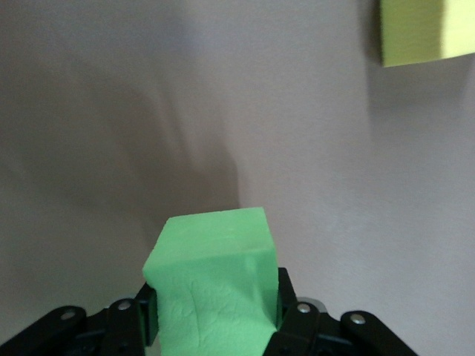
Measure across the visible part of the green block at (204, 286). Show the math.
True size ≈ 5.3 cm
Endpoints: (156, 291), (277, 279)
Size in the image = √((277 − 156)² + (291 − 279)²) = 122 px
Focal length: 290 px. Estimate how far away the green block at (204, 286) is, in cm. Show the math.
Distance from the camera = focal length × true size / size in the image = 290 × 5.3 / 122 = 12.6 cm
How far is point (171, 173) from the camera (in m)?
0.21
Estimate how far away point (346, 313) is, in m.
0.11
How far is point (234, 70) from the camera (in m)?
0.19
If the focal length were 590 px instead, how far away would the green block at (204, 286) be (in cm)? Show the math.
Distance from the camera = focal length × true size / size in the image = 590 × 5.3 / 122 = 25.6 cm
